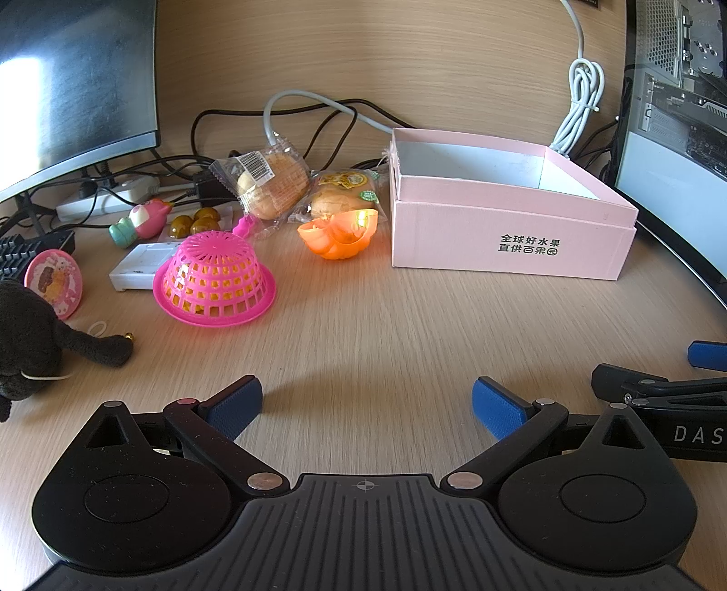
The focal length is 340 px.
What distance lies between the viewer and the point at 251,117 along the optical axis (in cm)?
37.7

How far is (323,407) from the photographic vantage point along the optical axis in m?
0.15

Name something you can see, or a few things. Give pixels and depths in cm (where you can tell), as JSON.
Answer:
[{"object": "upturned basket", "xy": [213, 282], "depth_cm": 18.2}, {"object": "plush toy", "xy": [32, 341]}, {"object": "translucent orange toy", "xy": [338, 234], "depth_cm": 24.0}, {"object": "desk", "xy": [409, 328], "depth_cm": 19.6}]

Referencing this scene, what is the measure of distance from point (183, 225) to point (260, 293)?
0.14 meters

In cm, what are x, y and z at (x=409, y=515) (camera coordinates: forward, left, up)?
(5.1, -0.8, -3.8)

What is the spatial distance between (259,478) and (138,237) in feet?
1.01

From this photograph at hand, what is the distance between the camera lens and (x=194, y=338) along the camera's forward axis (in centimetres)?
18.8

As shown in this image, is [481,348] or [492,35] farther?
[492,35]

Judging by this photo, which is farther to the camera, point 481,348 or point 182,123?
point 182,123

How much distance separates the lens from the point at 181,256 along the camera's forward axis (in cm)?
18.2

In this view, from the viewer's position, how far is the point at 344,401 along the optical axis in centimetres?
15.7

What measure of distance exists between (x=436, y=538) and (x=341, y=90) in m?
0.44

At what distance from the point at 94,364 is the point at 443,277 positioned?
0.806 feet

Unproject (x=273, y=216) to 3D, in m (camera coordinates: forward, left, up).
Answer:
(0.284, 0.078, 0.073)

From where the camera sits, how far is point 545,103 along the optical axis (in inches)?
14.25

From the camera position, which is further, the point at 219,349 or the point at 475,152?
the point at 475,152

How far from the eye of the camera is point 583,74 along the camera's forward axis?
29.2cm

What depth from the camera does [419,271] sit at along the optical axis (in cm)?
24.2
